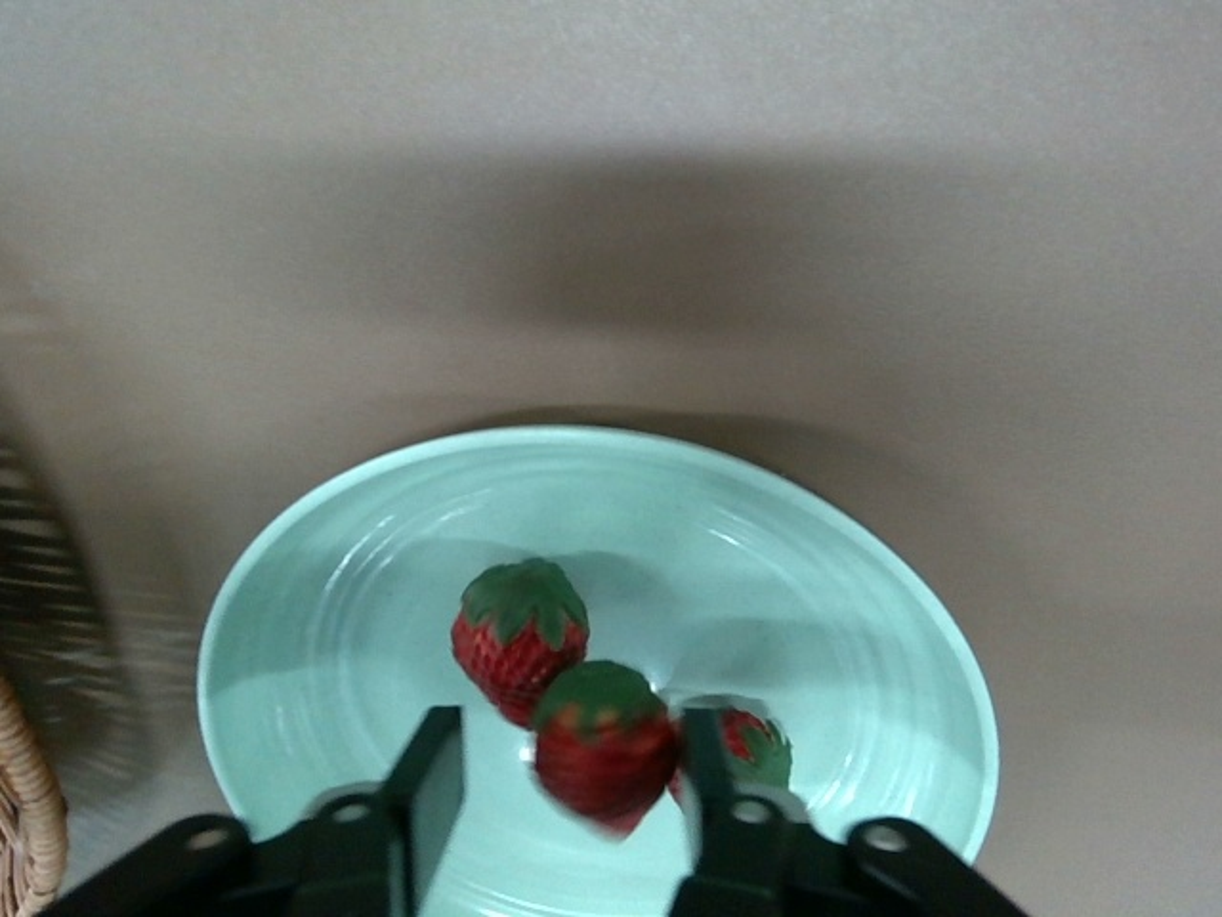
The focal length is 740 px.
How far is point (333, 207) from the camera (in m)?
0.153
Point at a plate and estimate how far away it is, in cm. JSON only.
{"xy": [722, 581], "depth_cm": 17.9}
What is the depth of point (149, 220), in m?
0.159
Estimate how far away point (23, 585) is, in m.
0.210
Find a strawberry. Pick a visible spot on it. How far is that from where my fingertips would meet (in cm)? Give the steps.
Where the fingertips would meet: pixel (570, 746), depth ≈ 16.4 cm
Strawberry: pixel (520, 631), depth ≈ 15.5 cm
Forward = object depth - fingertip depth = 15.5 - 16.4 = -0.9 cm
Right of the fingertips ≈ -1.0 cm
Down from the fingertips ≈ -2.8 cm
Distance = √(forward² + right² + down²) = √((-0.9)² + (-1.0)² + (-2.8)²) = 3.1 cm
